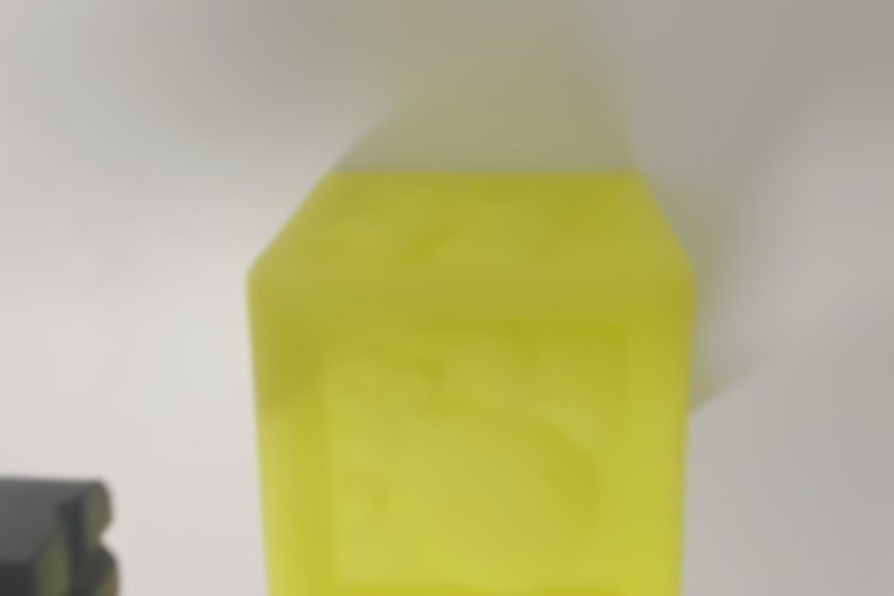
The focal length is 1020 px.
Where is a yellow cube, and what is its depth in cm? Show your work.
Location: (474, 337)
Edges: (258, 412), (685, 412)
Apparent size = 685 - 258 = 427 px
Physical size ≈ 5.5 cm
Depth = focal length * physical size / apparent size = 1020 * 5.5 / 427 = 13.1 cm
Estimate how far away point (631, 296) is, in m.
0.13
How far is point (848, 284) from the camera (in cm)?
17.9
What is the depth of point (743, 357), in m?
0.18
